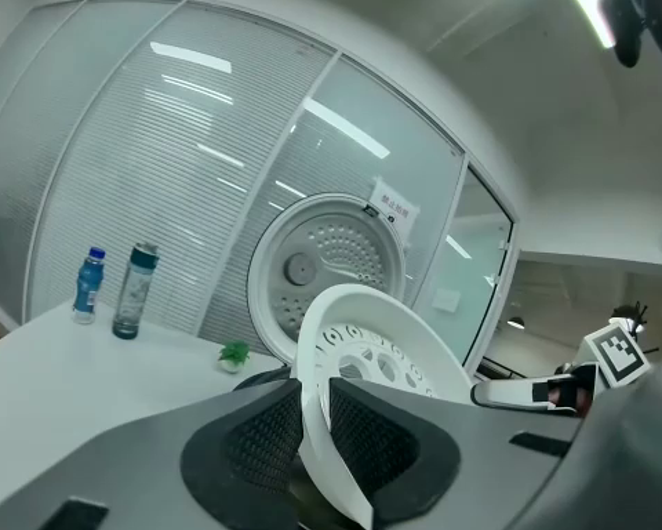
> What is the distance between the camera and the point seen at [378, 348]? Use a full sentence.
The camera depth at the point seen at [378, 348] is 18.4 cm.
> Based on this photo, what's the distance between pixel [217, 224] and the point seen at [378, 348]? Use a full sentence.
The vector from pixel [217, 224] to the point seen at [378, 348] has a length of 90.3 cm.
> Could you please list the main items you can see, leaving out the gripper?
Two bottles, a small green plant, a white perforated basket, and a round grey-white item with holes.
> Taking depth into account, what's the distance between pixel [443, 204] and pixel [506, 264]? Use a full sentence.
A straight line from pixel [443, 204] to pixel [506, 264] would be 100.0 cm long.
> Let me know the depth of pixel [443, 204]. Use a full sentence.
The distance from the camera to pixel [443, 204] comes out to 129.2 cm.
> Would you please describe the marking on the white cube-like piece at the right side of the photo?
It has a black-and-white square pattern, like a printed visual tag.
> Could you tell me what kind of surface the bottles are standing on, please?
A plain white tabletop.
